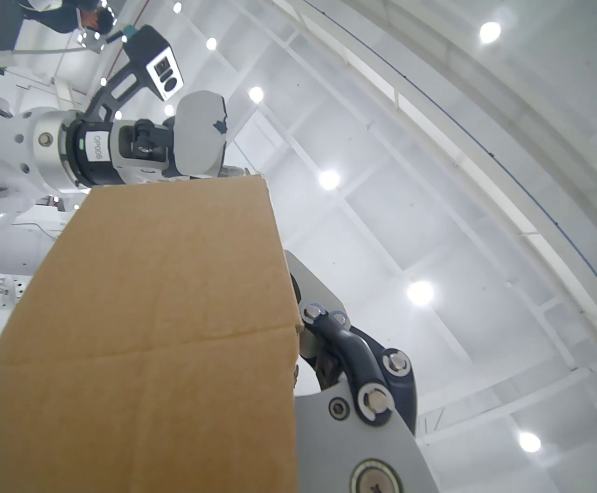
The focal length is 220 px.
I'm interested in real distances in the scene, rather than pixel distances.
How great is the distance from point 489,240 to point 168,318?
5.857 meters

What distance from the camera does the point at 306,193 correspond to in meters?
5.903

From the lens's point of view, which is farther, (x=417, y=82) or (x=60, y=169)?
(x=417, y=82)

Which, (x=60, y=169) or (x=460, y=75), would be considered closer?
(x=60, y=169)

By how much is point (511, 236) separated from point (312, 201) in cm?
424.3

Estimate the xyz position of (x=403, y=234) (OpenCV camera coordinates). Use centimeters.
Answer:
(255.8, -41.0, 504.0)

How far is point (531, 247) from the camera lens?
12.979 ft

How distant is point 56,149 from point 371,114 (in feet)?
19.244

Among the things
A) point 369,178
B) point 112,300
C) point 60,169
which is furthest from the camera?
point 369,178

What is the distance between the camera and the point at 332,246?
595.7 centimetres

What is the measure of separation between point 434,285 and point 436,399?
9.426 ft

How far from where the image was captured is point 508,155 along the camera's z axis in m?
3.647

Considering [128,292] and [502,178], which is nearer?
[128,292]

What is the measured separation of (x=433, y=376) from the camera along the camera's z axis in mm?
5302

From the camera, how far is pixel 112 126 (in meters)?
0.172

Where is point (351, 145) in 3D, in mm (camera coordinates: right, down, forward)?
(1434, -2529, 5216)

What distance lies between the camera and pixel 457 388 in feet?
16.143

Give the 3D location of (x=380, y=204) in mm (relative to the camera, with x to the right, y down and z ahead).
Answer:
(2084, -1107, 5136)

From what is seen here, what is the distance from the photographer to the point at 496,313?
14.495ft

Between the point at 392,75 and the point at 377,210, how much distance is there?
2.648 metres

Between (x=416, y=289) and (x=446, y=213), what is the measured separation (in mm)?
1794

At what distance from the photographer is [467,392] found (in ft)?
15.678

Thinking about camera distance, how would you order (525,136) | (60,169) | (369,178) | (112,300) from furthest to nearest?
(369,178) → (525,136) → (60,169) → (112,300)
